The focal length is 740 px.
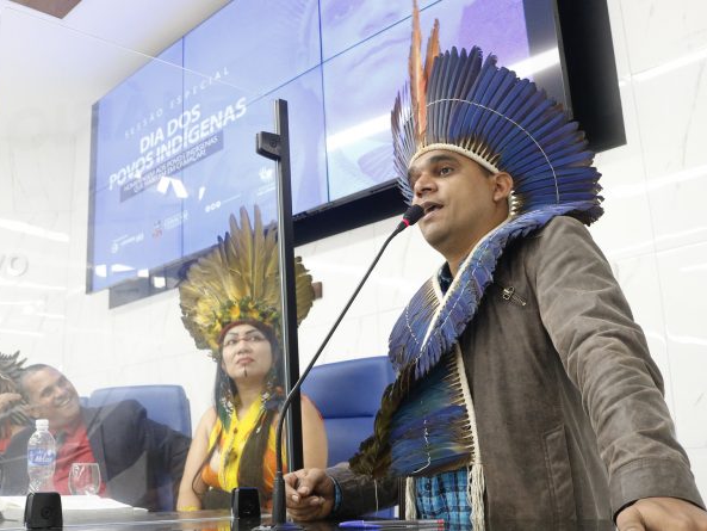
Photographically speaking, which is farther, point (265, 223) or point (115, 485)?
point (265, 223)

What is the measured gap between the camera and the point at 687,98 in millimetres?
2195

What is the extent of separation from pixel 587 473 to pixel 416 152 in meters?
0.73

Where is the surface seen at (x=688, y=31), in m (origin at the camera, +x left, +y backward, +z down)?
(-1.00, -2.23, -0.70)

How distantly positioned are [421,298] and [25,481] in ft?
2.65

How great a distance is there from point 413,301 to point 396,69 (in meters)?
1.60

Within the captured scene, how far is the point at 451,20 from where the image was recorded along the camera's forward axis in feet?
8.82

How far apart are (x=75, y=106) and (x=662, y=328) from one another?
5.52 ft

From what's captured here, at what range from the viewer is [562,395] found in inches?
48.3

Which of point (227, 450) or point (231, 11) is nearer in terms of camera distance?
point (227, 450)

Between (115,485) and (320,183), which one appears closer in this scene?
(115,485)

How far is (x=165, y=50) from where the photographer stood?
14.6 ft

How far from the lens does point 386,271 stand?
303 cm

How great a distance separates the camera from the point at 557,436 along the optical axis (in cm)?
119

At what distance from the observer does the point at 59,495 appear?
1.18 meters

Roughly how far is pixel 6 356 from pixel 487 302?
88 cm

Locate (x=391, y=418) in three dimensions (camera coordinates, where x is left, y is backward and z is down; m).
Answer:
(-0.07, -1.34, 0.28)

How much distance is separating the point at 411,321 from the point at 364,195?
1.51 meters

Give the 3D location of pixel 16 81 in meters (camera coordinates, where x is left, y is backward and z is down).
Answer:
(0.67, -1.45, -0.37)

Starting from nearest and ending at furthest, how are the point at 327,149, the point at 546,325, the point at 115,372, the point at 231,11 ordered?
the point at 546,325 → the point at 115,372 → the point at 327,149 → the point at 231,11

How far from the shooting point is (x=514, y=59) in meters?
2.50

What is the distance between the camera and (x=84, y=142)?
155 cm

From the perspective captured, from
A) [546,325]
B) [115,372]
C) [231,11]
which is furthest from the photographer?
[231,11]
